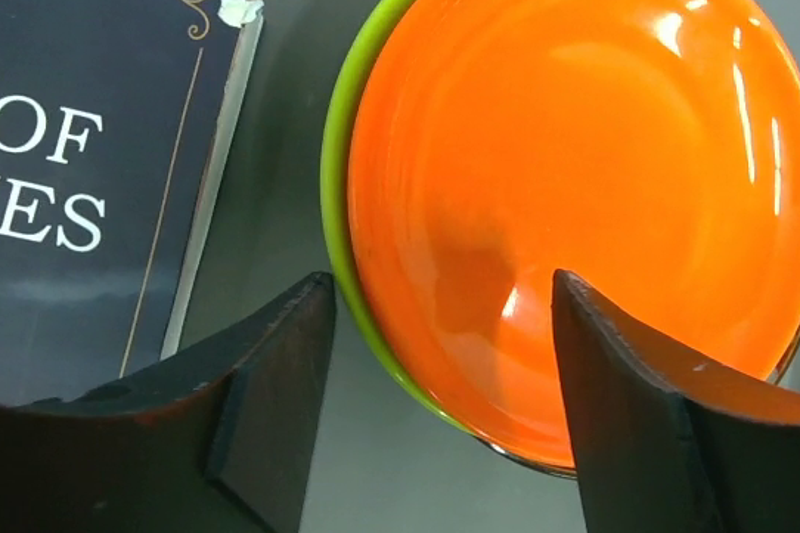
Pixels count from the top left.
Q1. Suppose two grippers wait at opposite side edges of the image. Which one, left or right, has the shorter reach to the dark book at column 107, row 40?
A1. Left

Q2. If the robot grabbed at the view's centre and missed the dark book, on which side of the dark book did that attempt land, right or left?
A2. Right

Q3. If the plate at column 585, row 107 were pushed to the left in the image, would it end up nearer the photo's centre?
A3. Yes

